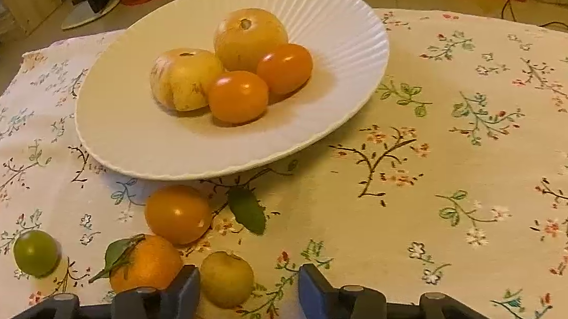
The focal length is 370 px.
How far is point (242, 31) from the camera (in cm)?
22.8
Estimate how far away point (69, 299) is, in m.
0.09
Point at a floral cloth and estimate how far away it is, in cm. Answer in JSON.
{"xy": [501, 147], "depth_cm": 17.7}
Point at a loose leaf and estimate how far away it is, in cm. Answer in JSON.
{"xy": [248, 209], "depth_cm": 20.1}
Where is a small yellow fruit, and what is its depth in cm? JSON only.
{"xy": [227, 279], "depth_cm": 16.2}
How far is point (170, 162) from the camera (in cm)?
18.7
